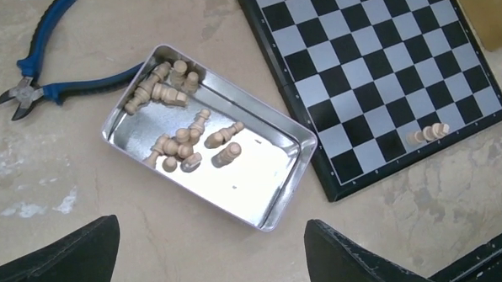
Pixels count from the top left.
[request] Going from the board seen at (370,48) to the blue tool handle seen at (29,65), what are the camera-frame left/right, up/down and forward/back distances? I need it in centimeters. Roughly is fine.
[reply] left: 37, down: 4 and back: 8
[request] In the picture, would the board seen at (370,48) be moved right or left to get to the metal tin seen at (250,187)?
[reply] left
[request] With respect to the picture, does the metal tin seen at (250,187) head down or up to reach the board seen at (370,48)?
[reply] up
